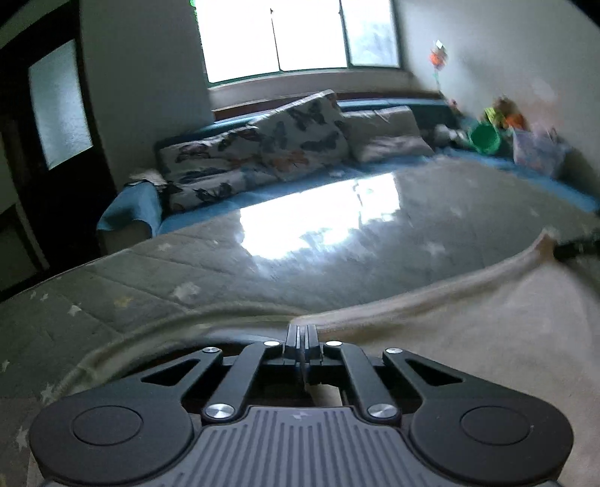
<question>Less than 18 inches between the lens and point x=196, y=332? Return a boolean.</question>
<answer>True</answer>
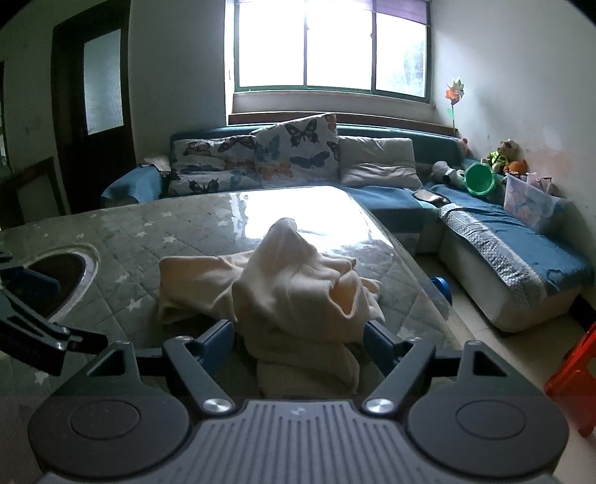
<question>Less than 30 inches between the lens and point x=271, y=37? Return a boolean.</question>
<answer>False</answer>
